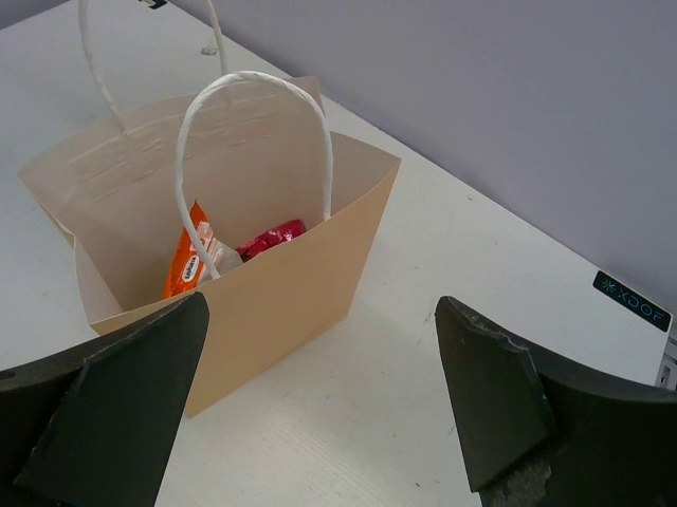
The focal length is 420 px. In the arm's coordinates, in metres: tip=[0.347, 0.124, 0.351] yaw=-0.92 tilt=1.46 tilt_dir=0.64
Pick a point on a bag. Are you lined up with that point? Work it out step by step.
Bag: pixel (261, 171)
Spot straight below the gripper: (289, 446)
Offset right in the image ≈ -0.046 m
Offset up in the image ≈ 0.197 m
Image right, in the arm's axes = (cos(yaw), sin(yaw)) = (cos(-0.92), sin(-0.92)) = (0.606, -0.796)
Image up, in the arm's axes = (-sin(yaw), cos(yaw)) = (0.796, 0.606)
Move = offset right × image right + offset up × image up = -0.046 × (0.606, -0.796) + 0.197 × (0.796, 0.606) = (0.129, 0.156) m
Goal = tip + move = (0.347, 0.124) + (0.129, 0.156) = (0.476, 0.280) m
Length of the move = √(0.129² + 0.156²) = 0.202 m
Lined up (within 0.02 m)? 0.202 ≥ 0.02, so no
